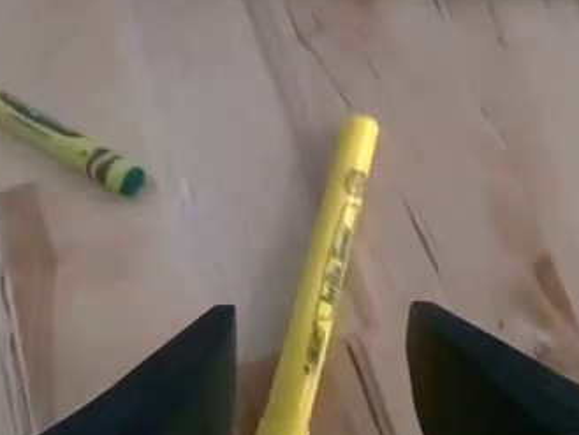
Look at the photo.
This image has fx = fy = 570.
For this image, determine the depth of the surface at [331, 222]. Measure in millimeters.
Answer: Roughly 135 millimeters.
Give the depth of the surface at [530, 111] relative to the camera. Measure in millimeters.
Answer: Around 145 millimeters.
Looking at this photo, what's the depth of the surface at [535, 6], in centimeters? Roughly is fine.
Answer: I'd say 15 centimeters.
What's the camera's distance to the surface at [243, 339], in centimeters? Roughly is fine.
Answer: Roughly 14 centimeters.
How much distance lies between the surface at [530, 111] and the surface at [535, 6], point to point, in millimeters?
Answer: Close to 29 millimeters.
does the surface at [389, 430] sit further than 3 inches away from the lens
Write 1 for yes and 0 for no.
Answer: 1
